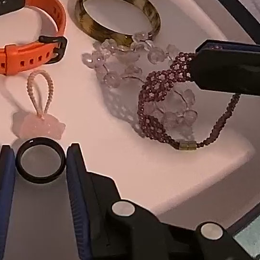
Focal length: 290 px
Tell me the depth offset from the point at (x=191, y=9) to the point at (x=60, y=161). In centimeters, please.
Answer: About -11.0 centimetres.
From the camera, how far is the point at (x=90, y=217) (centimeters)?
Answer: About 8.3 centimetres.
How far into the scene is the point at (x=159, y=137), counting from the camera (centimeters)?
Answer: About 15.9 centimetres.
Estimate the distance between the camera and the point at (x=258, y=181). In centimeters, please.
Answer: About 17.1 centimetres.
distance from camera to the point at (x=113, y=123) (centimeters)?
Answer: About 15.5 centimetres.
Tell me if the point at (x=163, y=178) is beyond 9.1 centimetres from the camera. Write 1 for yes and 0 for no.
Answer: 1
